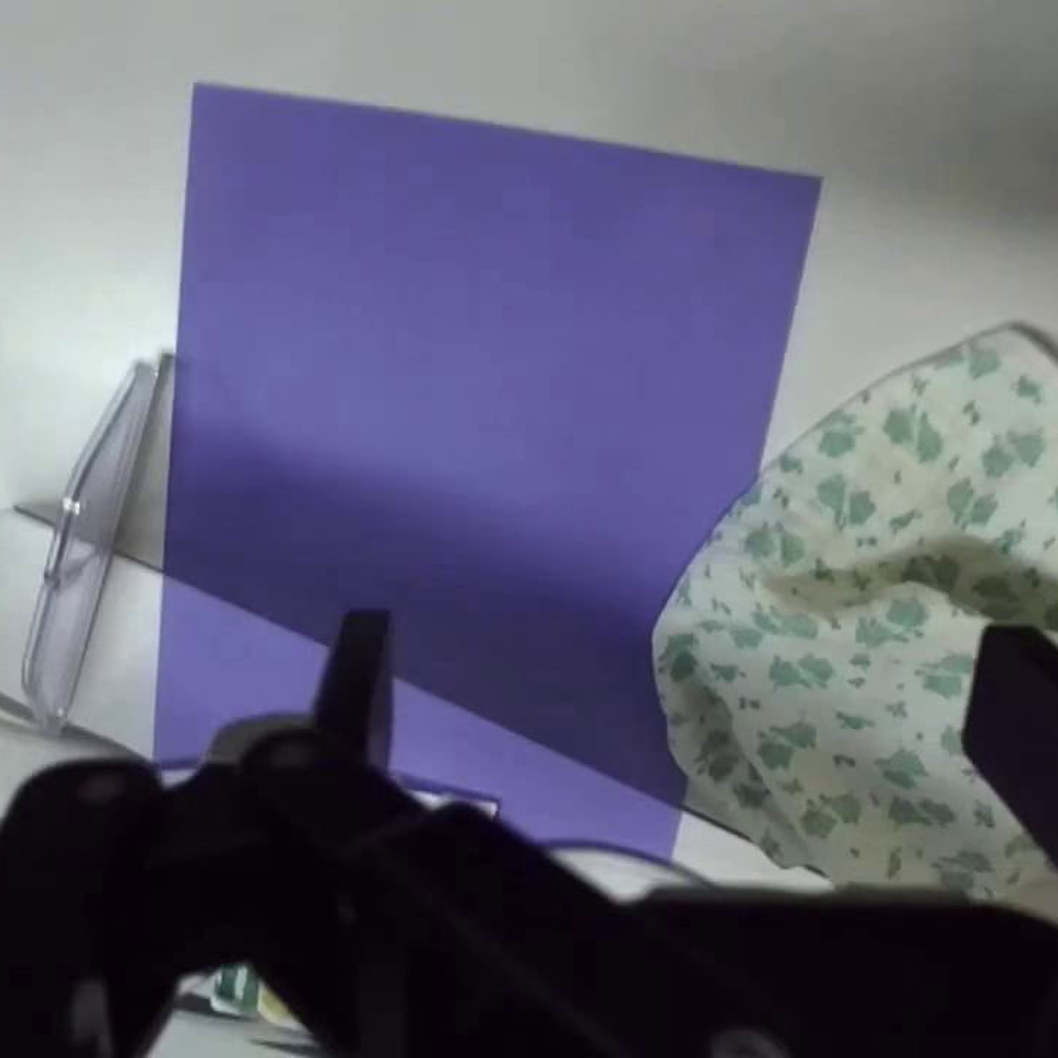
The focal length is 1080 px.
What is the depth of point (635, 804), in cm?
50.5
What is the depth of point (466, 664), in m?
0.49
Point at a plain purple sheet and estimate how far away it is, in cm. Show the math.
Pixel: (488, 299)
Edge pixels: (174, 397), (740, 490)
Size in pixels = √((740 − 174)² + (490 − 397)²) = 574 px
Physical size ≈ 24.9 cm
Distance = focal length × physical size / size in pixels = 1080 × 24.9 / 574 = 46.9 cm
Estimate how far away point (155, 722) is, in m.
0.52
